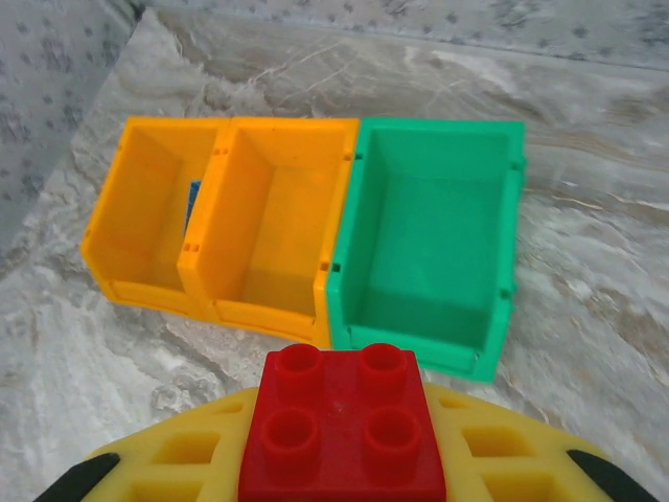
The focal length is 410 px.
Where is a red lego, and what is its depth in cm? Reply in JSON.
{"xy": [340, 433], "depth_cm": 6.5}
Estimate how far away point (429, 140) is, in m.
0.313
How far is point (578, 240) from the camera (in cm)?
32.5
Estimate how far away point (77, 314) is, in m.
0.452
